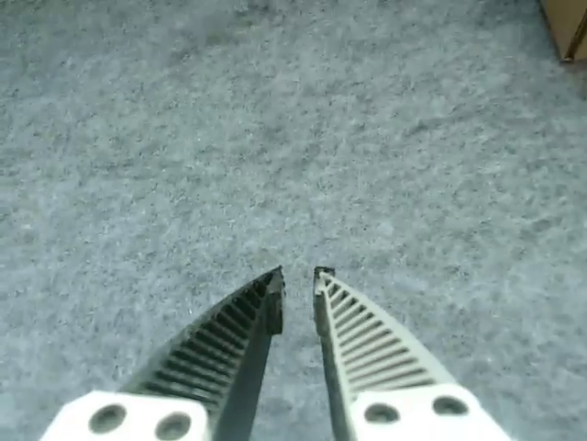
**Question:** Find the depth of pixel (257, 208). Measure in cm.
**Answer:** About 18.3 centimeters

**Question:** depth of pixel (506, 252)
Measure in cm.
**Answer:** About 15.2 centimeters

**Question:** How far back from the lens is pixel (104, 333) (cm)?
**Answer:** About 17.7 centimeters

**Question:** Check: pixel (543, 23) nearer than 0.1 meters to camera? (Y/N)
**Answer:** N

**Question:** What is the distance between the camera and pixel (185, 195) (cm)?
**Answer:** About 19.4 centimeters

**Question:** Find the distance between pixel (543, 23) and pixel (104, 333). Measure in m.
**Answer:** About 0.236 meters

